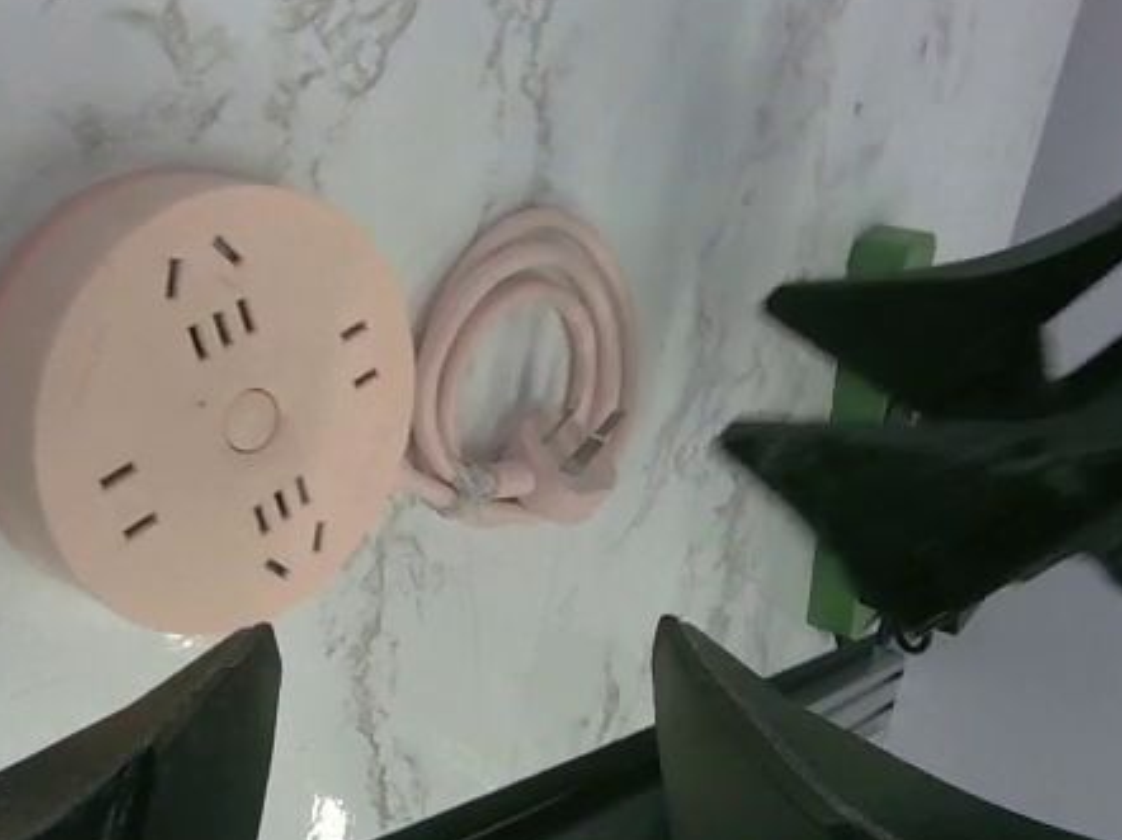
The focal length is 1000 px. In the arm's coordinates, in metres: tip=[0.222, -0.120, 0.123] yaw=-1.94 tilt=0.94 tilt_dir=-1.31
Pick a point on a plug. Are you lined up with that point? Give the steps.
Plug: at (572, 465)
Going straight down, the gripper lands at: (147, 501)
Error right in the image ~ 0.148 m
Error up in the image ~ -0.032 m (measured in the arm's xy plane; from this camera angle, the point appears above the landing spot)
Image right, in the arm's axes = (cos(yaw), sin(yaw)) = (cos(-1.94), sin(-1.94)) = (-0.361, -0.933)
Image up, in the arm's axes = (-sin(yaw), cos(yaw)) = (0.933, -0.361)
Move = error right * image right + error up * image up = 0.148 * (-0.361, -0.933) + (-0.032) * (0.933, -0.361) = (-0.083, -0.127) m
Target = tip + move = (0.222, -0.120) + (-0.083, -0.127) = (0.139, -0.247) m
Length of the move = sqrt((-0.083)**2 + (-0.127)**2) = 0.152 m
Lined up (within 0.02 m)? 0.152 >= 0.02, so no
